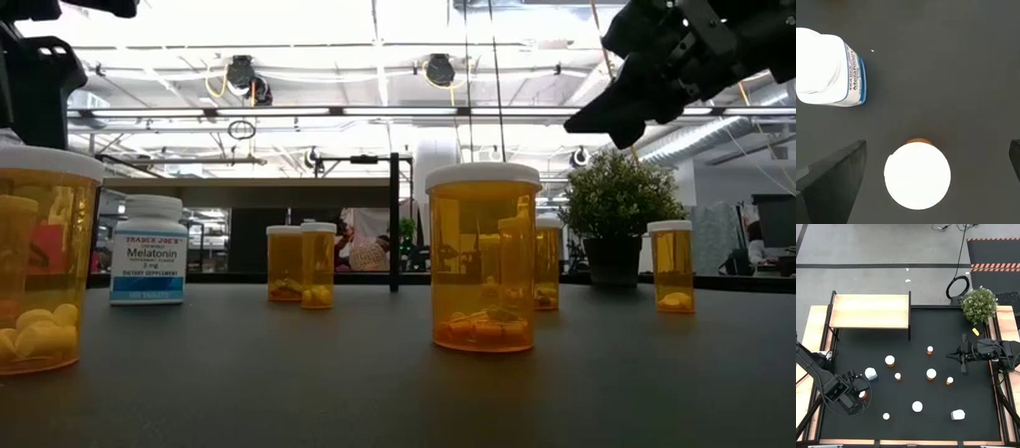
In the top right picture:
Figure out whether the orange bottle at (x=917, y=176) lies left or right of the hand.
left
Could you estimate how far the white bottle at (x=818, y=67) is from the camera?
11.8 cm
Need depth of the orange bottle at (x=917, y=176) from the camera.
13.4 cm
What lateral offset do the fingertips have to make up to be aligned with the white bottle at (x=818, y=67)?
left by 6.9 cm
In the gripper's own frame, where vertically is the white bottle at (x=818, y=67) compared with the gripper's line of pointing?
up by 4.1 cm
